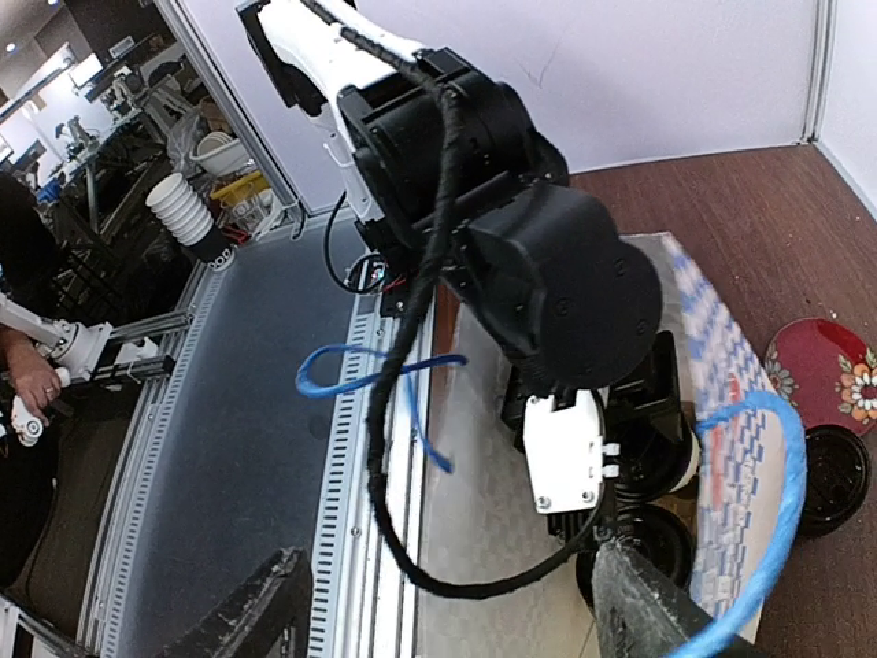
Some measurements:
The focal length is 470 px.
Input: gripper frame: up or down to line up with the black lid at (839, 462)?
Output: down
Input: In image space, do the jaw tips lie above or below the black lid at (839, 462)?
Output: below
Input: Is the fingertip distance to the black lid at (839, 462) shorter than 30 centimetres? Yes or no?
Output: no
